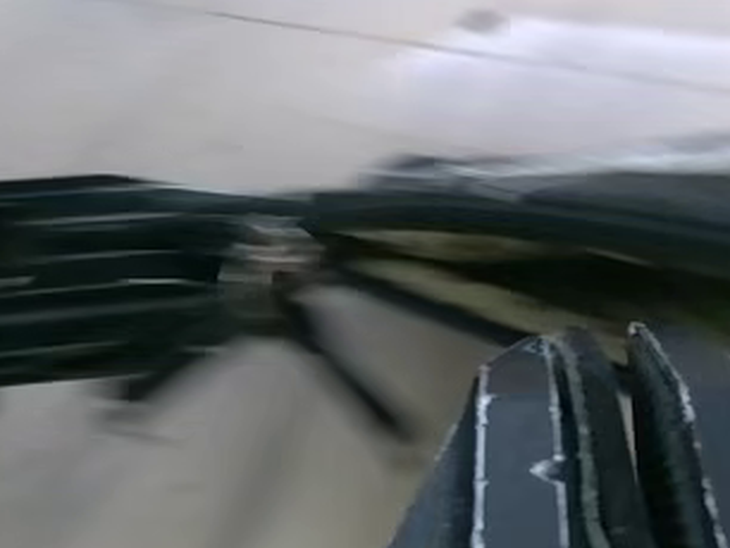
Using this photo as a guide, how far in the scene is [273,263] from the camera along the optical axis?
0.161m

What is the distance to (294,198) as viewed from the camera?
154 mm

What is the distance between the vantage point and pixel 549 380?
0.257 feet

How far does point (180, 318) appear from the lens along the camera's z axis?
17.4cm

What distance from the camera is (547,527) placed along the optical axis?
63 millimetres

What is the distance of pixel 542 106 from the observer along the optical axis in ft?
0.873
